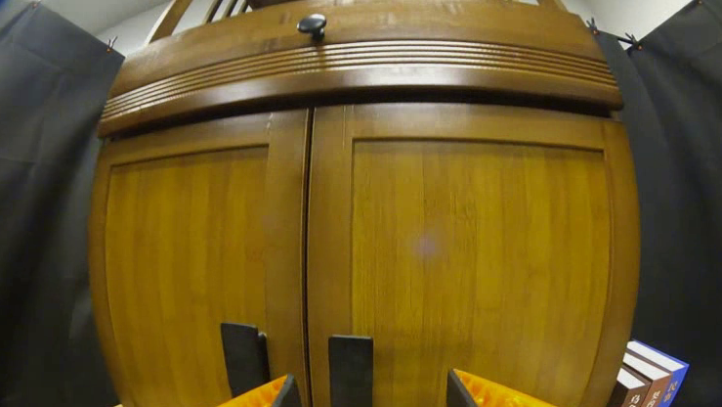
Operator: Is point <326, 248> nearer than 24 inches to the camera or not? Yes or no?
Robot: yes
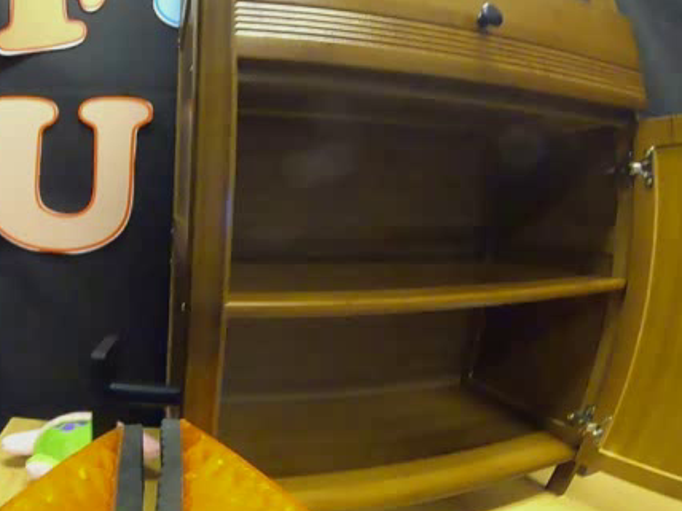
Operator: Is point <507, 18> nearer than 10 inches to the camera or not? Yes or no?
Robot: no
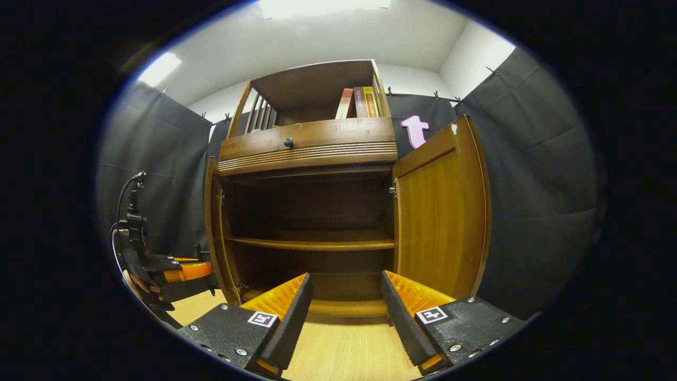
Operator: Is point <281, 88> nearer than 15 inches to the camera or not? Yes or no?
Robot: no
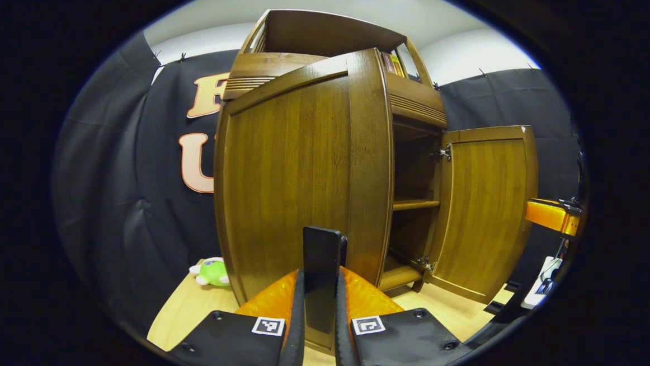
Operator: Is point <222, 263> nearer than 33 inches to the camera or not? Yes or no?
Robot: yes
